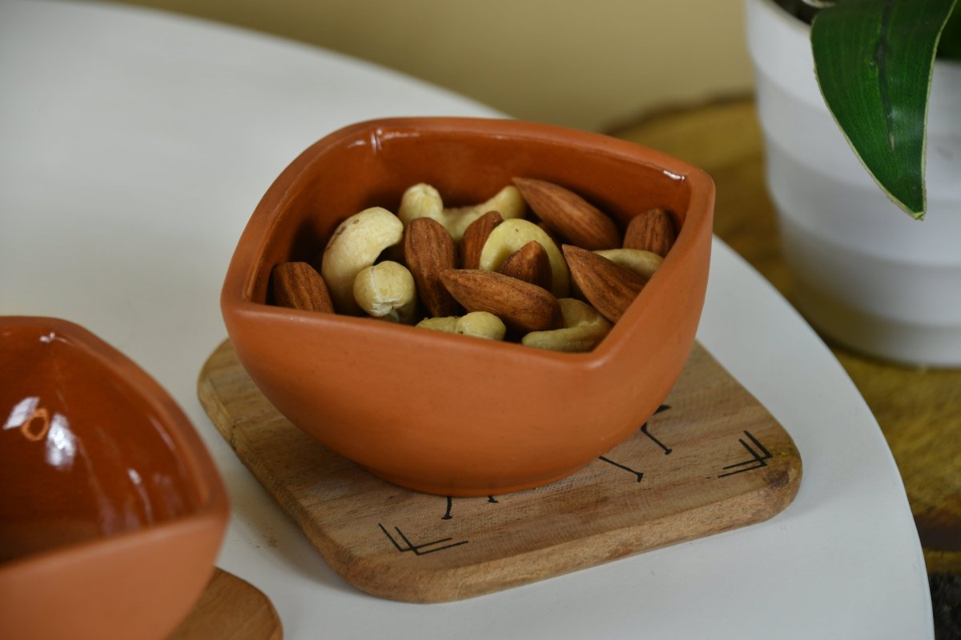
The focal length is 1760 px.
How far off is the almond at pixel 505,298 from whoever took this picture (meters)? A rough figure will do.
Around 0.33 m.

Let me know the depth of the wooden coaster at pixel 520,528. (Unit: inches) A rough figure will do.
13 in from the camera.

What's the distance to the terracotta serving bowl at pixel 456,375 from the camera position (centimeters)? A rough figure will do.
Its depth is about 31 cm.

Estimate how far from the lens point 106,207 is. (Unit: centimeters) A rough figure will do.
About 44 cm.

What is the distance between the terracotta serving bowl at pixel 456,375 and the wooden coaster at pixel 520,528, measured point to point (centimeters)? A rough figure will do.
approx 4 cm

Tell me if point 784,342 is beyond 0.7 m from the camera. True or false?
false

